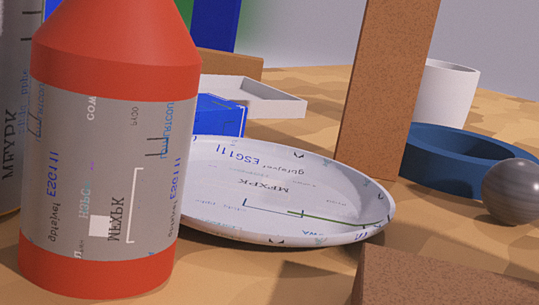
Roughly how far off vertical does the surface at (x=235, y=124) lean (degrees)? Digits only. 0
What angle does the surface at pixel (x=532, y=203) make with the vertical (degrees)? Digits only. 1
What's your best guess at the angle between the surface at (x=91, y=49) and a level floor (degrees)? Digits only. 56
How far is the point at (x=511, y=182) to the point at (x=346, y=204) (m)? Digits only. 0.096
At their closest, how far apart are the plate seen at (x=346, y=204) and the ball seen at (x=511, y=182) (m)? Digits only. 0.064
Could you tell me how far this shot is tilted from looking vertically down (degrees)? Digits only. 74
